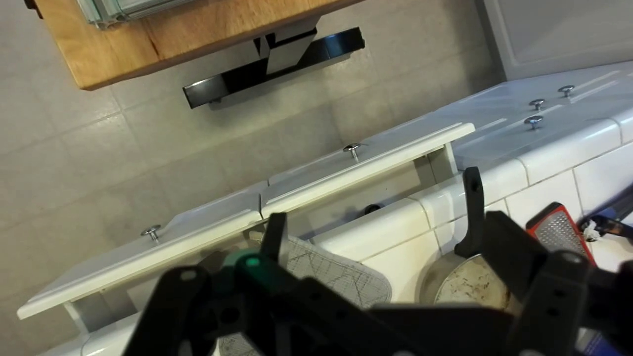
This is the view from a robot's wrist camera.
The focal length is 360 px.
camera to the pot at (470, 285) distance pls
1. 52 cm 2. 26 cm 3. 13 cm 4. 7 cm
1
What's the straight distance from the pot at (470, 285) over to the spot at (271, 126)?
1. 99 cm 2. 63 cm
1
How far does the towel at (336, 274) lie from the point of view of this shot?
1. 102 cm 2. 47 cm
2
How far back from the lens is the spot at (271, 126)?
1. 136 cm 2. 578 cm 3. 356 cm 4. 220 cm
1
